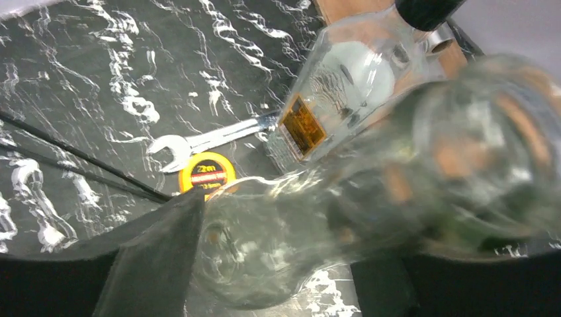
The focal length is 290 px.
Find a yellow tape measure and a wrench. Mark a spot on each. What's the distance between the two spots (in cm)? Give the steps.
Yellow tape measure: at (209, 173), depth ≈ 30.9 cm
Wrench: at (184, 145), depth ≈ 32.7 cm
Offset in the image plane ≈ 4.5 cm
Depth offset = 32.7 - 30.9 = 1.8 cm
Straight-line distance = sqrt(offset in the image plane^2 + depth offset^2) = sqrt(4.5^2 + 1.8^2) = 4.8 cm
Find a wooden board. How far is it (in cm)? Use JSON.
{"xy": [456, 61], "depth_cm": 46.2}
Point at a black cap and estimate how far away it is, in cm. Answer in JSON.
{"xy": [419, 16], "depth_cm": 14.1}
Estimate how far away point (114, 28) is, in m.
0.357
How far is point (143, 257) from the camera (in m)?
0.082
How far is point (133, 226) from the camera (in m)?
0.094
